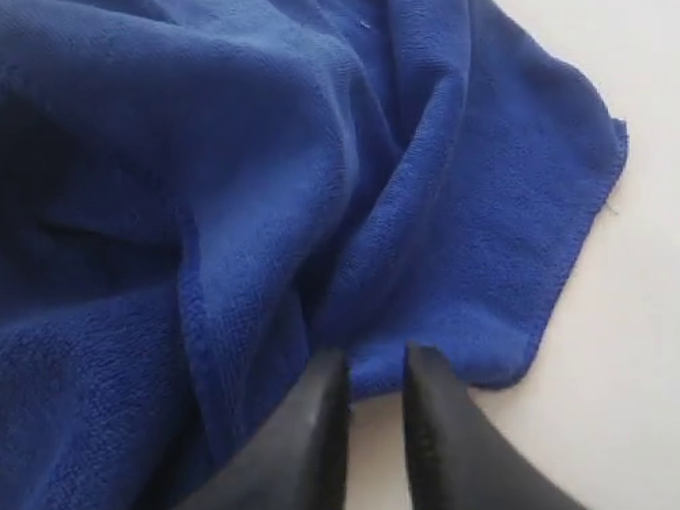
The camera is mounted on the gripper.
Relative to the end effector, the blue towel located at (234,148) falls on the left.
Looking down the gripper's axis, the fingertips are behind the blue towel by four inches.
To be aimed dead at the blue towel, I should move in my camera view up.
